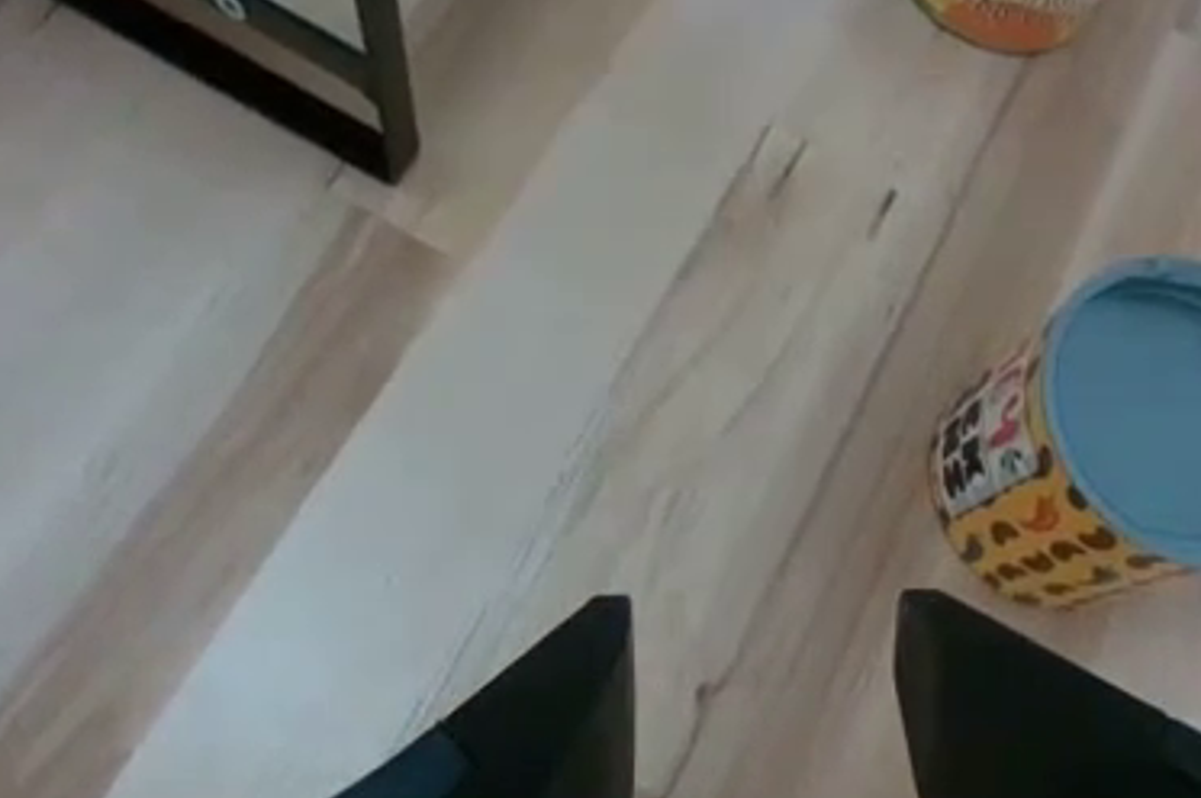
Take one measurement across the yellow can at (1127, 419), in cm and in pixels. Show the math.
Actual size ≈ 5.9 cm
Edge pixels: (1095, 277), (1163, 575)
Size in pixels = √((1163 − 1095)² + (575 − 277)²) = 306 px
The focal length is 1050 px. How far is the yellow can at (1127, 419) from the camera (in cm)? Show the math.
Distance = focal length × actual size / size in pixels = 1050 × 5.9 / 306 = 20.2 cm
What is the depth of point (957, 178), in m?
0.278
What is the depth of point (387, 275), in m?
0.244
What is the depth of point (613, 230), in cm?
25.7
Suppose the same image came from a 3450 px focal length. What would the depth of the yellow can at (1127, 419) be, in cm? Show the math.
Distance = focal length × actual size / size in pixels = 3450 × 5.9 / 306 = 66.5 cm
